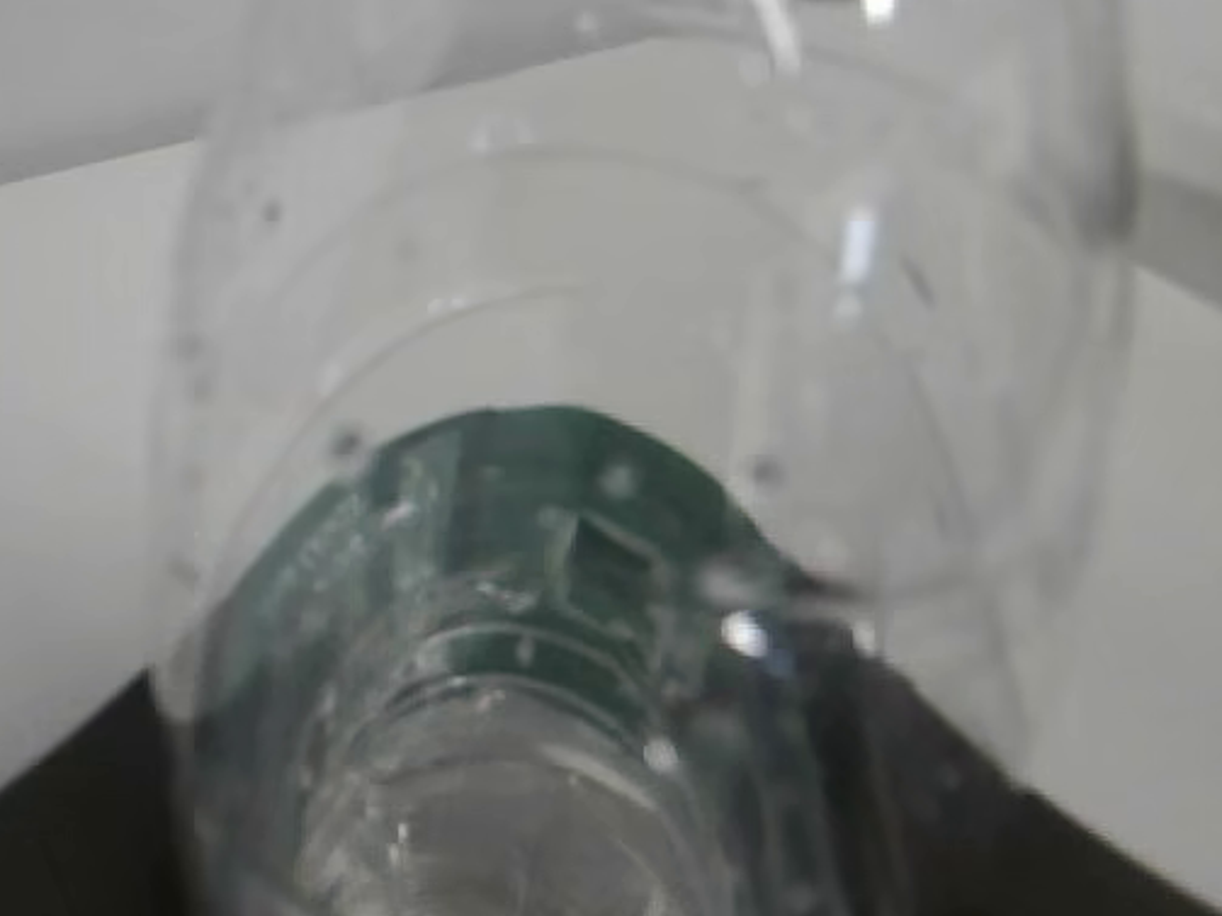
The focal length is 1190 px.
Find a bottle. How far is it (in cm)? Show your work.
Position in the image: (647, 331)
Edges: (171, 337), (1121, 337)
Size in the image = 1121 - 171 = 950 px
Actual size ≈ 23.0 cm
Distance from the camera = focal length · actual size / size in the image = 1190 · 23.0 / 950 = 28.8 cm
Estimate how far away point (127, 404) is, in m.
0.23
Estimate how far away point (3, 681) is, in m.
0.17
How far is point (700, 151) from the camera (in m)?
0.36
